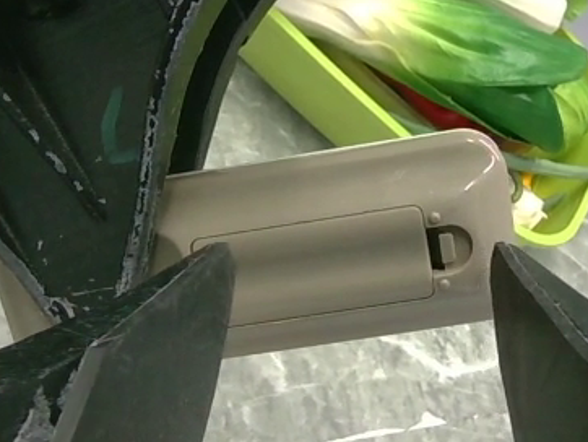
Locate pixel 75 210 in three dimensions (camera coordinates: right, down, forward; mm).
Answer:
(-48, -3, 149)

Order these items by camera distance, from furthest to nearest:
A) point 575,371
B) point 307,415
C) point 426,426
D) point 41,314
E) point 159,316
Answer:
1. point 426,426
2. point 307,415
3. point 41,314
4. point 159,316
5. point 575,371

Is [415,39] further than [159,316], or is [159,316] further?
[415,39]

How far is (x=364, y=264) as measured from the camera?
5.93 inches

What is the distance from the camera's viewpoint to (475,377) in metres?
0.477

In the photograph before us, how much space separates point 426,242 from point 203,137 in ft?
0.222

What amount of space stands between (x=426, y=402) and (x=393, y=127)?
19.4 cm

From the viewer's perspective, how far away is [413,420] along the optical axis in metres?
0.439

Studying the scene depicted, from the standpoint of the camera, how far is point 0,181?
0.487 ft

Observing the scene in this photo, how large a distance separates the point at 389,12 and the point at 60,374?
0.382 m

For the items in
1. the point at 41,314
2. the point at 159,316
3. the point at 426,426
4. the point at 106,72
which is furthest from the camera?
the point at 426,426

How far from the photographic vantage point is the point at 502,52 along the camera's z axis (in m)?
0.395

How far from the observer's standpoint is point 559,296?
104 mm

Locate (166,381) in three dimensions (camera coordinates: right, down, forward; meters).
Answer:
(-0.021, 0.027, 0.114)

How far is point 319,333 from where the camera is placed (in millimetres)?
160

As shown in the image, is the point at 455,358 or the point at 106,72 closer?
the point at 106,72

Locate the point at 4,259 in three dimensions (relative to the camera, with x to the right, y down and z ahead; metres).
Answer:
(-0.063, 0.008, 0.151)

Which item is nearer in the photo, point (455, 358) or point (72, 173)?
point (72, 173)

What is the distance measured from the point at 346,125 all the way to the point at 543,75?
143 millimetres

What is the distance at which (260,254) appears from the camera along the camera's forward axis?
0.154m

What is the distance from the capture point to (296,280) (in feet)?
0.505

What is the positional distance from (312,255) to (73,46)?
0.069 m

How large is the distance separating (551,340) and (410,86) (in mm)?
361
